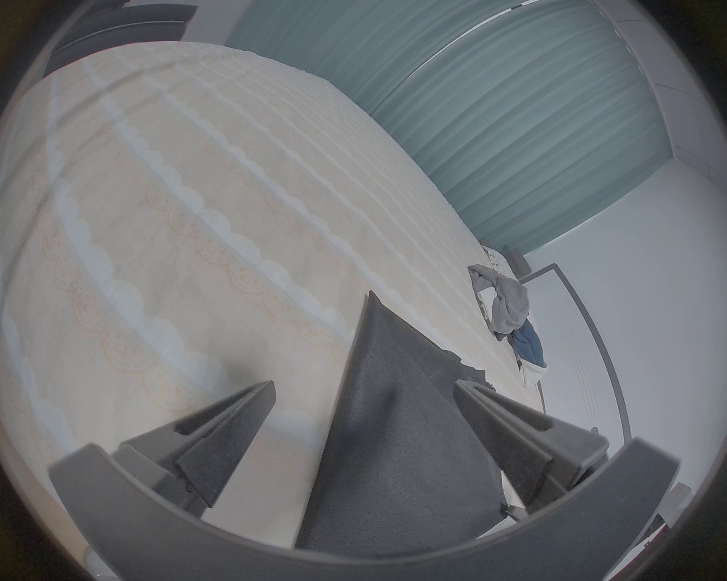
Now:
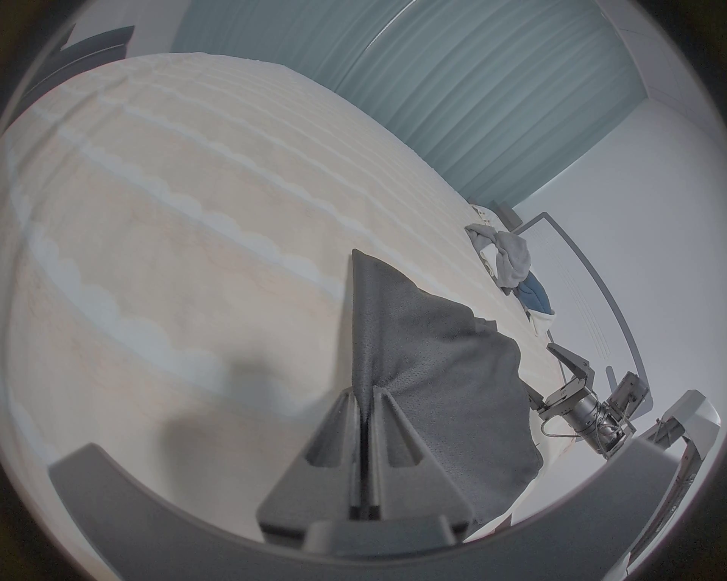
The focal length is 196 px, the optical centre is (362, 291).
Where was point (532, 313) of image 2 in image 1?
[523, 363]
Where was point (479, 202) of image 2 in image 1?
[491, 244]
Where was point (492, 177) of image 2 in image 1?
[508, 222]
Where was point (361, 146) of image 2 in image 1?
[378, 172]
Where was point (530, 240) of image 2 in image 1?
[534, 289]
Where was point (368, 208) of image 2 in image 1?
[363, 232]
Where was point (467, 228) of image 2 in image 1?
[470, 268]
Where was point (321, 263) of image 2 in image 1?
[296, 275]
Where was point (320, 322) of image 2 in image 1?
[278, 327]
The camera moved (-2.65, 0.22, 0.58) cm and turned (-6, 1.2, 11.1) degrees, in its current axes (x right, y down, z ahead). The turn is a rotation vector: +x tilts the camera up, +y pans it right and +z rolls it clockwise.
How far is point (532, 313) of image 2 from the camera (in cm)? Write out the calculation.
Same point in image 1: (523, 363)
Lens distortion: too large to triangulate
Depth ≈ 60.2 cm
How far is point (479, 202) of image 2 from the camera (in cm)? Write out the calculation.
Same point in image 1: (491, 244)
Lens distortion: too large to triangulate
Depth ≈ 147.8 cm
